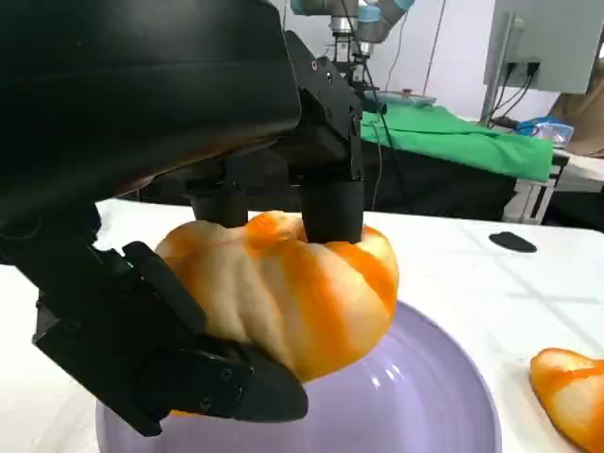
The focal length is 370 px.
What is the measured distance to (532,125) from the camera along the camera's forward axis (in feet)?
3.38

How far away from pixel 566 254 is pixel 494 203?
0.937 feet

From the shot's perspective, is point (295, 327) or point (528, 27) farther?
point (528, 27)

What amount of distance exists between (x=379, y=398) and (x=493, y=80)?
4.408 feet

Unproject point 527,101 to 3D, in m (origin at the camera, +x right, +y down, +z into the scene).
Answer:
(1.090, -0.630, 1.823)

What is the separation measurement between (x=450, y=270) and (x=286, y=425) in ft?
0.88

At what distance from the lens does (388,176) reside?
73.0 centimetres

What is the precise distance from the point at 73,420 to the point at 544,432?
25.5 centimetres

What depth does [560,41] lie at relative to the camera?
1.01 m

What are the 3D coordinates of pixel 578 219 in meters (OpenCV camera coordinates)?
(1.083, -0.034, 1.469)

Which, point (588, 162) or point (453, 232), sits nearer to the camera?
point (453, 232)

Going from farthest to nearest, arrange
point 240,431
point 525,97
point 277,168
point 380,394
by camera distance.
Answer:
point 525,97, point 277,168, point 380,394, point 240,431

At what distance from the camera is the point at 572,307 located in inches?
13.83

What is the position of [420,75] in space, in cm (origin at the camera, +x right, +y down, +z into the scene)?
(59.8, -81.1, 195.2)

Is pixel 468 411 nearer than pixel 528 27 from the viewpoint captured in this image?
Yes

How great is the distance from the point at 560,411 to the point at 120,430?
0.750 feet

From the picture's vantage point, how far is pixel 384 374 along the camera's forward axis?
0.773 feet

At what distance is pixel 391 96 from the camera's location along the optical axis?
1.49 meters

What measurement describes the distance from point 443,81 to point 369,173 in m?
1.53

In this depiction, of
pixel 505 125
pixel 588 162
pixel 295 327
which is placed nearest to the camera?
pixel 295 327

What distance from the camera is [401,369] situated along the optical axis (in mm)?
238

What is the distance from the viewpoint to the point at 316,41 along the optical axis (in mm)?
1986

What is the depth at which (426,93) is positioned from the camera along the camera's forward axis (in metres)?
1.99
